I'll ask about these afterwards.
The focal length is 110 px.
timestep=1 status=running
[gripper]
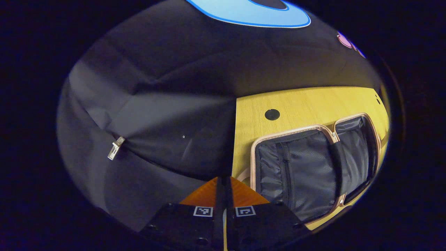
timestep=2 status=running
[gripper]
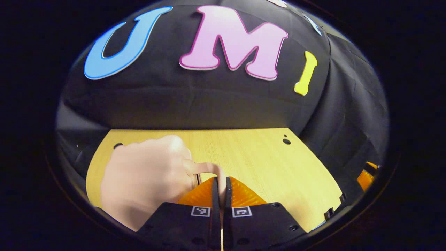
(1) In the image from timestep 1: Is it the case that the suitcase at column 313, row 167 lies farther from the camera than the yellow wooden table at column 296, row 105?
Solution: nope
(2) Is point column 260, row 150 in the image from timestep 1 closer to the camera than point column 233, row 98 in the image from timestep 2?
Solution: yep
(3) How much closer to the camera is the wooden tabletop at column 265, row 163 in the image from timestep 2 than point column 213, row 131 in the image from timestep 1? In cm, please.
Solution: 10.7 cm
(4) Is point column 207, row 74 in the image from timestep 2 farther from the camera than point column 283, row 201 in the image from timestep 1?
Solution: yep
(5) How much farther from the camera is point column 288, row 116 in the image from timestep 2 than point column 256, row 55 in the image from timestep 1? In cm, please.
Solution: 31.9 cm
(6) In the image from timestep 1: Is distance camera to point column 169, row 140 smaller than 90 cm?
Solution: yep
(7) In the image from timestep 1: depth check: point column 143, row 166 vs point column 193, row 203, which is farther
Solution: point column 143, row 166
